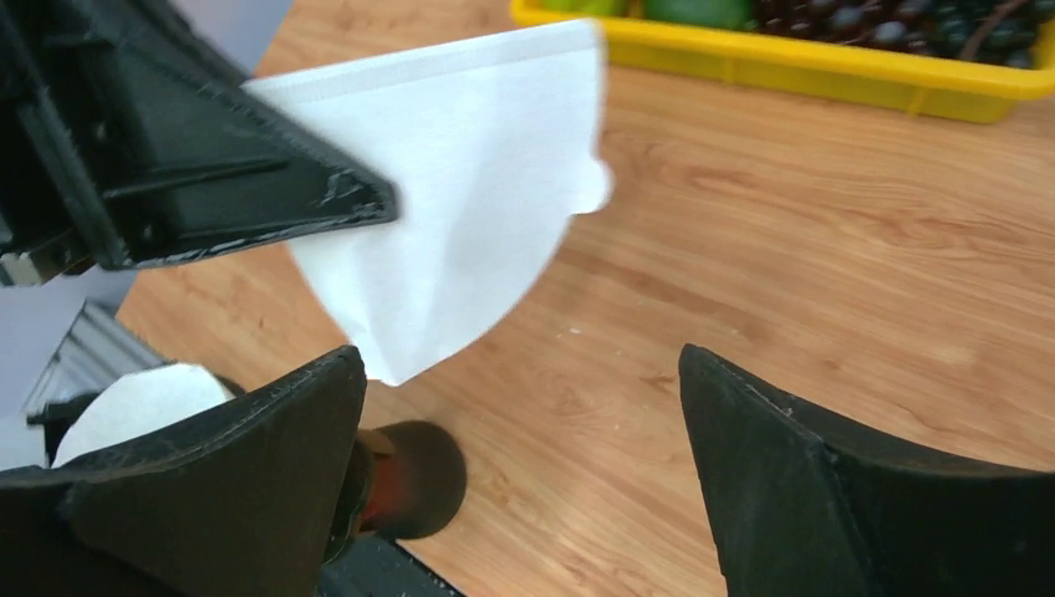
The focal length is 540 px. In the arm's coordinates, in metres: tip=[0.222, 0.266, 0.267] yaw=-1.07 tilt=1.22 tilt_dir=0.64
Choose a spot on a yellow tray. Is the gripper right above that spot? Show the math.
Yellow tray: at (968, 92)
Where the gripper would land: (643, 425)
Offset right in the image ~ 0.218 m
Offset up in the image ~ 0.190 m
Image right, in the arm's axes = (cos(yaw), sin(yaw)) = (cos(-1.07), sin(-1.07)) = (0.480, -0.877)
Image up, in the arm's axes = (-sin(yaw), cos(yaw)) = (0.877, 0.480)
Move = offset right * image right + offset up * image up = 0.218 * (0.480, -0.877) + 0.190 * (0.877, 0.480) = (0.271, -0.100) m
Target = tip + move = (0.222, 0.266) + (0.271, -0.100) = (0.493, 0.166) m
Distance to move = sqrt(0.271**2 + (-0.100)**2) = 0.289 m
Lined up (within 0.02 m)? 0.289 >= 0.02, so no
